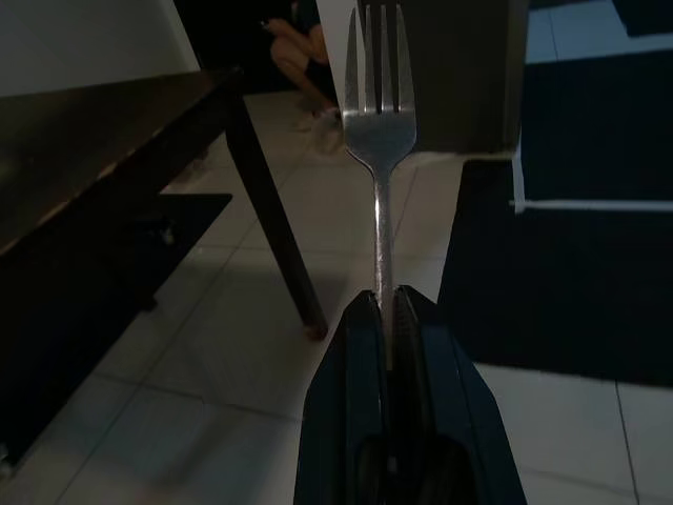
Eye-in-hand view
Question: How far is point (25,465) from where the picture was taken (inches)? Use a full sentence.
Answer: Relative to the camera, point (25,465) sits at a depth of 37.8 in.

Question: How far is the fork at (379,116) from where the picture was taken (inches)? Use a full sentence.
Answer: Relative to the camera, the fork at (379,116) sits at a depth of 5.1 in.

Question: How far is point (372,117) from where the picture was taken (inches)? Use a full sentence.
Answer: Relative to the camera, point (372,117) sits at a depth of 5.1 in.

